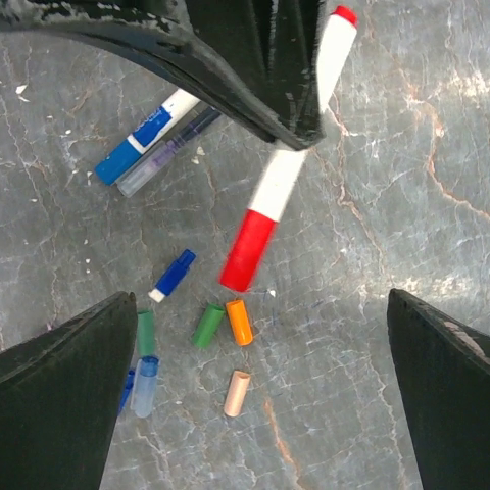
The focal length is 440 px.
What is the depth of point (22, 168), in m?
0.30
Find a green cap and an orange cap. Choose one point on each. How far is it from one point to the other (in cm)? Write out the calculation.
Green cap: pixel (209, 325), depth ~ 30.7 cm
Orange cap: pixel (240, 322), depth ~ 30.8 cm
Gap across the image ~ 2.1 cm
Depth gap = 30.8 - 30.7 = 0.1 cm
Distance = sqrt(gap across the image**2 + depth gap**2) = sqrt(2.1**2 + 0.1**2) = 2.1 cm
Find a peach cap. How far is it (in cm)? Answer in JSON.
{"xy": [238, 392], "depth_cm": 31.2}
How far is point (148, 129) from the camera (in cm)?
28.7
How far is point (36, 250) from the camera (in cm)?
30.9
